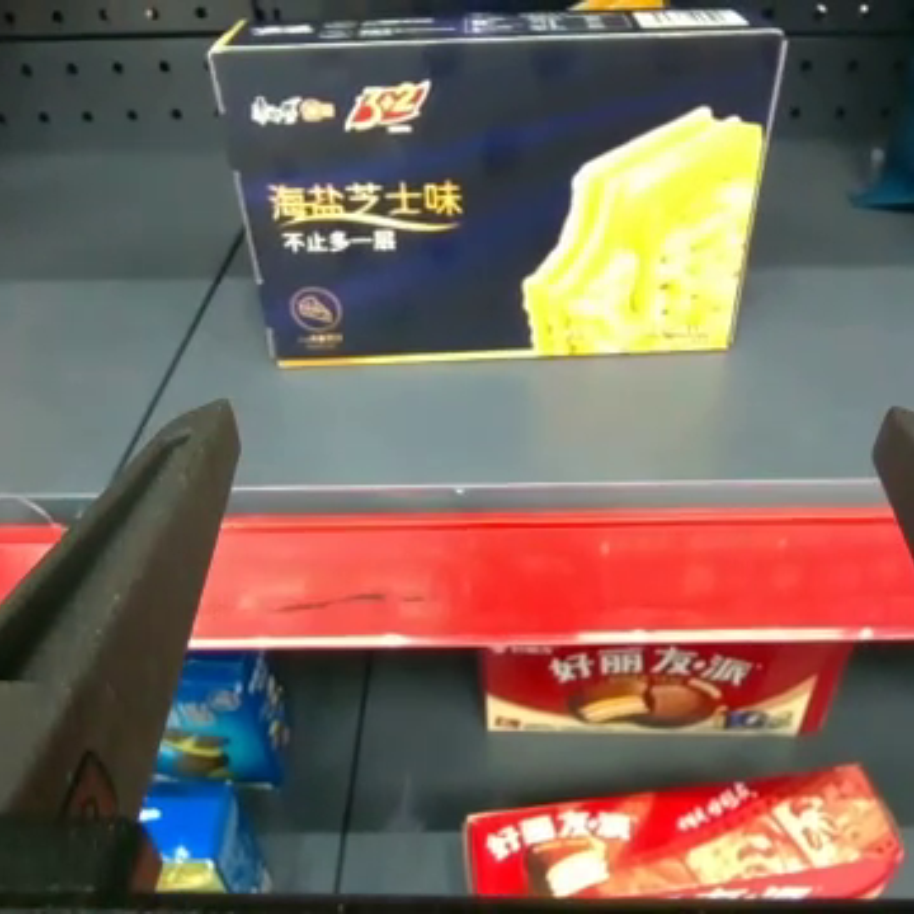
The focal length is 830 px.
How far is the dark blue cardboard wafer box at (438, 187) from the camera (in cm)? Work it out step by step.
Physical span ~ 16.7 cm
Opposite edges: (239, 195), (759, 176)
Apparent span = sqrt((759 - 239)**2 + (195 - 176)**2) = 520 px
Depth = focal length * physical span / apparent span = 830 * 16.7 / 520 = 26.7 cm
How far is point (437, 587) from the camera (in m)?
0.248
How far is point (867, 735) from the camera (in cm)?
64.6
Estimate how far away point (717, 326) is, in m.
0.297
